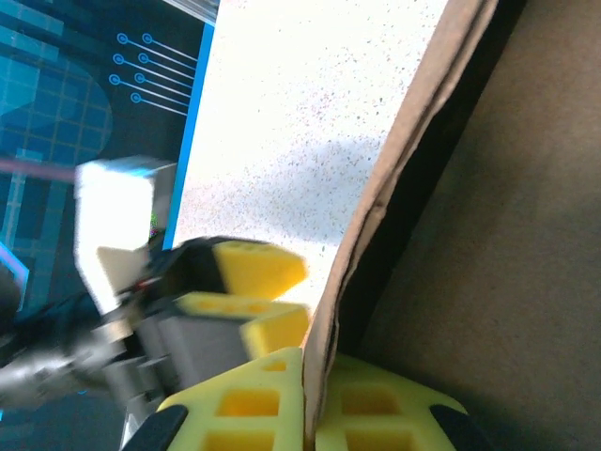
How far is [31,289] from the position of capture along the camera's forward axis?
1.973 ft

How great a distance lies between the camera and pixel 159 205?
0.638 feet

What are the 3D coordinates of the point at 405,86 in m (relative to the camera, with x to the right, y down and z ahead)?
(0.084, -0.116, 0.298)

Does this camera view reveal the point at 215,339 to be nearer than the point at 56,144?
Yes

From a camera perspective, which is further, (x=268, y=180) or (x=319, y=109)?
(x=268, y=180)

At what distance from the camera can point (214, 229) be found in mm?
532

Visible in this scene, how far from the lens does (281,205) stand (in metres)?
0.409

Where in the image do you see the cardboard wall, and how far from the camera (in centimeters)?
(376, 216), 6.0 centimeters

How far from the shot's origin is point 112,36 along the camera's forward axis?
0.633 meters

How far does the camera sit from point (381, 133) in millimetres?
311

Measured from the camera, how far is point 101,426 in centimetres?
68.5

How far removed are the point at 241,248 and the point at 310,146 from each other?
0.576 feet

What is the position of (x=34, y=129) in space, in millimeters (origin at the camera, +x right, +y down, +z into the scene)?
(-428, -160, 582)

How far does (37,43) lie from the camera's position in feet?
1.879

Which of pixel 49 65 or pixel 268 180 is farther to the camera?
pixel 49 65

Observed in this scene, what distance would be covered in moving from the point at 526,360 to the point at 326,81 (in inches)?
14.18

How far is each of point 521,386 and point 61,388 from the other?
0.223m

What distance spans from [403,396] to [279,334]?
10.2 centimetres
